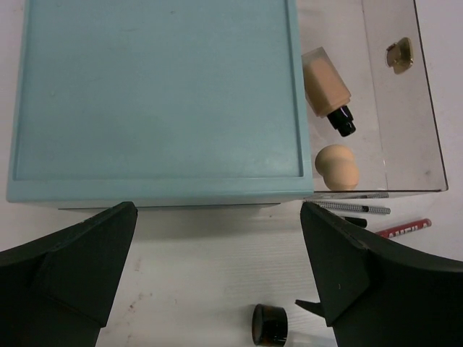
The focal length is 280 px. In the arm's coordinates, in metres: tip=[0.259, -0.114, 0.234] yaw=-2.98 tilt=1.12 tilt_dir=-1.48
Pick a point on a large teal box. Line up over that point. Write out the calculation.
Large teal box: at (155, 103)
Spot straight below the gripper: (203, 229)
Gap right in the picture ≈ -0.048 m
Gap up in the picture ≈ 0.093 m
Picture right, in the arm's axes = (cos(yaw), sin(yaw)) = (cos(-2.98), sin(-2.98)) = (-0.987, -0.161)
Picture up, in the arm's axes = (-sin(yaw), cos(yaw)) = (0.161, -0.987)
Move = gap right * picture right + gap up * picture up = -0.048 * (-0.987, -0.161) + 0.093 * (0.161, -0.987) = (0.062, -0.084) m
Goal = tip + move = (0.259, -0.114) + (0.062, -0.084) = (0.321, -0.198) m
Distance to move = sqrt(0.062^2 + (-0.084)^2) = 0.104 m
Already lined up (within 0.02 m)? 0.104 >= 0.02, so no
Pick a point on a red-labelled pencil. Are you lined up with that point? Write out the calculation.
Red-labelled pencil: at (394, 231)
Spot straight below the gripper: (203, 229)
Gap right in the picture ≈ 0.271 m
Gap up in the picture ≈ -0.005 m
Picture right, in the arm's axes = (cos(yaw), sin(yaw)) = (cos(-2.98), sin(-2.98)) = (-0.987, -0.161)
Picture up, in the arm's axes = (-sin(yaw), cos(yaw)) = (0.161, -0.987)
Move = gap right * picture right + gap up * picture up = 0.271 * (-0.987, -0.161) + (-0.005) * (0.161, -0.987) = (-0.268, -0.039) m
Goal = tip + move = (0.259, -0.114) + (-0.268, -0.039) = (-0.009, -0.153) m
Distance to move = sqrt((-0.268)^2 + (-0.039)^2) = 0.271 m
Lined up (within 0.02 m)? 0.271 >= 0.02, so no
